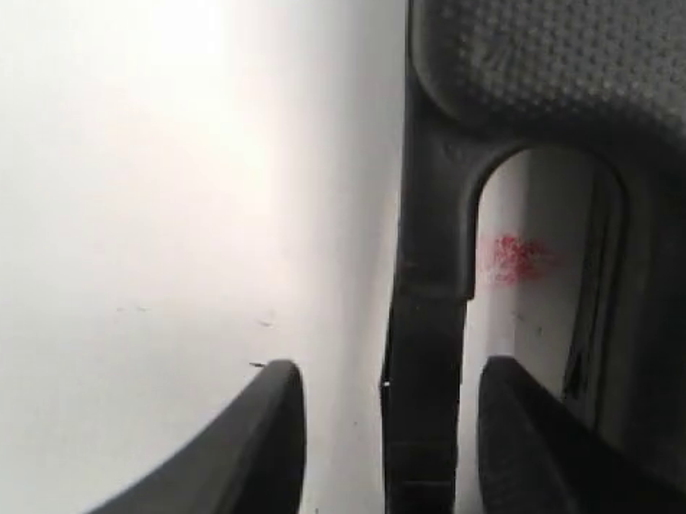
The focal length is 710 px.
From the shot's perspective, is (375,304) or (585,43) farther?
(375,304)

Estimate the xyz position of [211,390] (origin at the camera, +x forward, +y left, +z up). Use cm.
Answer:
(17.9, 3.3, -3.3)

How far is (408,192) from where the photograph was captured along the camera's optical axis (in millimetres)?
114

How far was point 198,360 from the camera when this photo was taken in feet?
0.580

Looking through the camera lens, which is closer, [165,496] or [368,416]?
[165,496]

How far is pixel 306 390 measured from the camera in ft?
0.585

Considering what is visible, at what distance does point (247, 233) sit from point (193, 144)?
23 millimetres

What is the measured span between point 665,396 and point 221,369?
10.4 cm

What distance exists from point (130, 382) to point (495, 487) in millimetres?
104

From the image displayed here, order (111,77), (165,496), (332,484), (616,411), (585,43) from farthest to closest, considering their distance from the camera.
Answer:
1. (332,484)
2. (111,77)
3. (616,411)
4. (585,43)
5. (165,496)

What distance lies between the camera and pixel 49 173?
16.7 cm

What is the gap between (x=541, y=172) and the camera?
0.159 metres

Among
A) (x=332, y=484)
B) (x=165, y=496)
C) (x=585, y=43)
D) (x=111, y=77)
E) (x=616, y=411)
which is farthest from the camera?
(x=332, y=484)

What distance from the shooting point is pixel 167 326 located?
0.175 m

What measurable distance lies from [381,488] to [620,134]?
0.117m

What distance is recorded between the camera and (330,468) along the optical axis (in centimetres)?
18.4

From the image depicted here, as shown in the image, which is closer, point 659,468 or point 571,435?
point 571,435

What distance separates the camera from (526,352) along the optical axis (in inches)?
6.75

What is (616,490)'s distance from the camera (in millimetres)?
74

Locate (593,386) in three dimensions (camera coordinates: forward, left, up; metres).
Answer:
(0.135, -0.048, -0.025)

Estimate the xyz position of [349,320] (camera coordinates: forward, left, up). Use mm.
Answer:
(173, -2, -15)

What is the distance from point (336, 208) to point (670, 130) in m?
0.082
